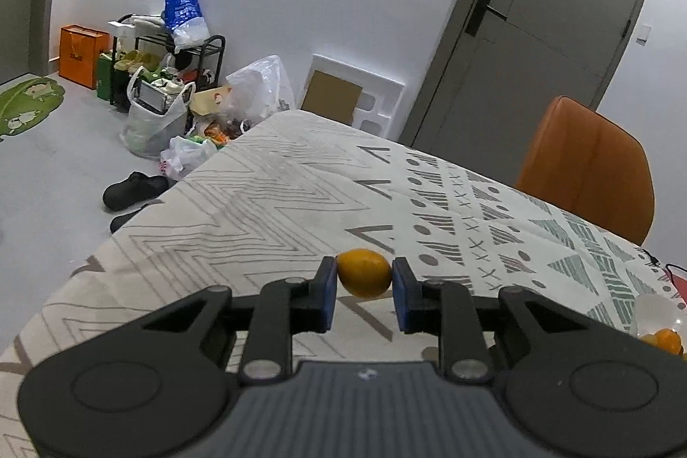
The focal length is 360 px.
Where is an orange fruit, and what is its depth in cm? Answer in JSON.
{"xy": [363, 268], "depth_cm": 13.0}
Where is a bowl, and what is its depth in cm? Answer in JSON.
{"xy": [654, 311], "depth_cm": 29.8}
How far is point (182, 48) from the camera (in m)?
1.42
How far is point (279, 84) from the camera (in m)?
1.49
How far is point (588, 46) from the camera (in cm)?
140.5
